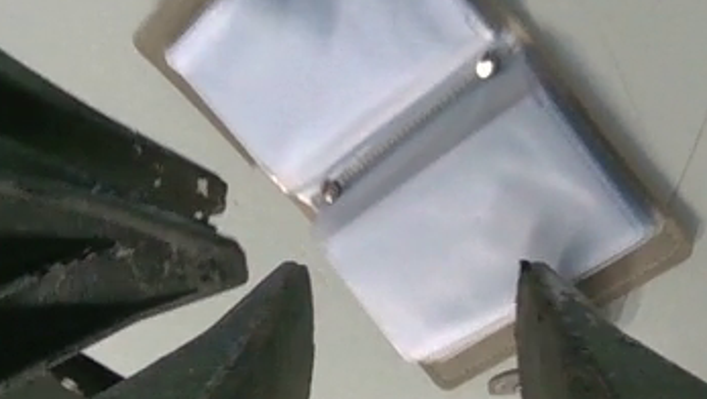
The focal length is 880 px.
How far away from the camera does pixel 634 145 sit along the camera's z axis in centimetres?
23.9

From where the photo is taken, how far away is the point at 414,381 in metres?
0.312

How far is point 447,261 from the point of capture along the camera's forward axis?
0.270m

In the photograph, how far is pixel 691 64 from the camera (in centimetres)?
22.3

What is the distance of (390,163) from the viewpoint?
10.87 inches

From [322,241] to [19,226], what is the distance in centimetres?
12.3

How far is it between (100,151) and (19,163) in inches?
1.57

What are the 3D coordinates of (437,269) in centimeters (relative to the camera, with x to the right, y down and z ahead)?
(2.7, 2.2, 27.2)

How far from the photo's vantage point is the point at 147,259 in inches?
8.02

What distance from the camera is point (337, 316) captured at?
31.7 centimetres

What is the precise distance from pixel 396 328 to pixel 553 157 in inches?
3.26

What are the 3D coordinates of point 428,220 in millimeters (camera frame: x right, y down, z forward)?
(23, 6, 267)

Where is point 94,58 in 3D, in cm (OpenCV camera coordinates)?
(-9.2, -5.1, 32.0)

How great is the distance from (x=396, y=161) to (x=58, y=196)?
11.7cm

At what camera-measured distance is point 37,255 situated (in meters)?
0.192

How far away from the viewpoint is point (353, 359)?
32.2 cm
